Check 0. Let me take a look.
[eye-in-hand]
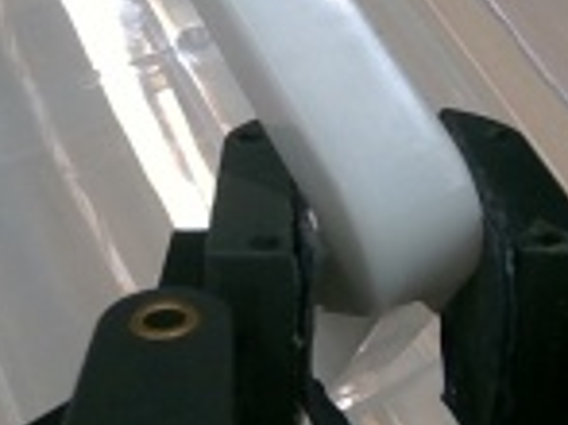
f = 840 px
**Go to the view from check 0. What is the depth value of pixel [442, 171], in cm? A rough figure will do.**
Around 9 cm.

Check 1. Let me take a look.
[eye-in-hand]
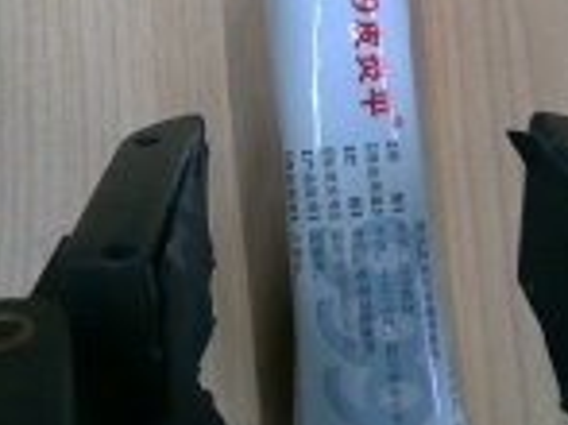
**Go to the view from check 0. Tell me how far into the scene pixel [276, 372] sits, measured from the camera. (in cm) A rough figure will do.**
It's 8 cm away.

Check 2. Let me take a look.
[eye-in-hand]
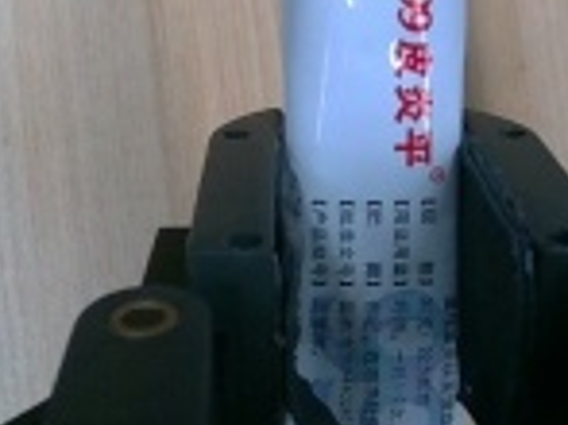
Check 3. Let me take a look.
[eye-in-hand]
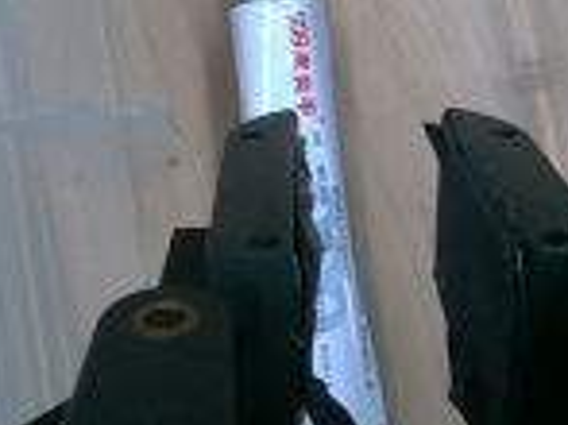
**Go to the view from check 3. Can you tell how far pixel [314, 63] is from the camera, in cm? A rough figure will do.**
About 17 cm from the camera.

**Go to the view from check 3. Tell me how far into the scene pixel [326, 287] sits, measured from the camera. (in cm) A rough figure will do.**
That's 18 cm.

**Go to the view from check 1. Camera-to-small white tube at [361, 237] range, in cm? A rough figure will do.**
12 cm from the camera.

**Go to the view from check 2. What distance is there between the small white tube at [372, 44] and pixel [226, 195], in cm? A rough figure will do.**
Around 2 cm, point to point.

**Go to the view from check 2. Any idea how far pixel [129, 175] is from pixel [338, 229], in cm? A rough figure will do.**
Approximately 9 cm.

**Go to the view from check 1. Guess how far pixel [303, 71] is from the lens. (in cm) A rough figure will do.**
Close to 12 cm.

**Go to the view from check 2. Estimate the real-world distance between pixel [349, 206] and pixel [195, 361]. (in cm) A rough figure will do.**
They're about 3 cm apart.

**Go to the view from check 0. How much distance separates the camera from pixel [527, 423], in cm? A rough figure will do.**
The camera is 8 cm from pixel [527, 423].

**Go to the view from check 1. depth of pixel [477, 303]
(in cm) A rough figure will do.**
Around 14 cm.

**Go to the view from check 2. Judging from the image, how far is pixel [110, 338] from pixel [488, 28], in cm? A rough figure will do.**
Just about 13 cm.

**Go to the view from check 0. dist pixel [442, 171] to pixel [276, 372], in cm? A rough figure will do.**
Close to 3 cm.

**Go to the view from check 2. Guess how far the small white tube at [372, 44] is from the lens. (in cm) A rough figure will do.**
The depth is 9 cm.

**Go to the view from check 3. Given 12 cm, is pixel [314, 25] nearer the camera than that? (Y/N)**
N

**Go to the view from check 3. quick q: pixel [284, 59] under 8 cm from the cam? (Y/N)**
N

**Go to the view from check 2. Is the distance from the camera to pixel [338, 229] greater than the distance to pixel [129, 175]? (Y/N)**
N

